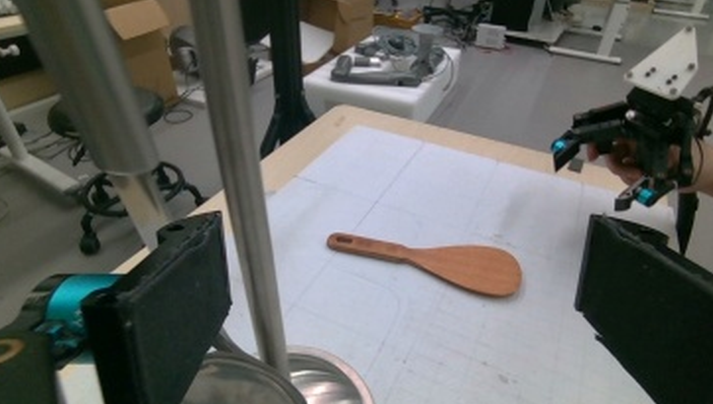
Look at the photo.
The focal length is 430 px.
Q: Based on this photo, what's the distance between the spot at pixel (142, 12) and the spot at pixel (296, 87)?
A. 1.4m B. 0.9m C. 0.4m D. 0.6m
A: B
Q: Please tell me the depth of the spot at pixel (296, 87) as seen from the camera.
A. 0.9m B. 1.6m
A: B
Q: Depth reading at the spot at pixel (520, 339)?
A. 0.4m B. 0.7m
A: A
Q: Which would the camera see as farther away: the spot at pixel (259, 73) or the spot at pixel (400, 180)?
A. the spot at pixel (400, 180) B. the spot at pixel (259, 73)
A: B
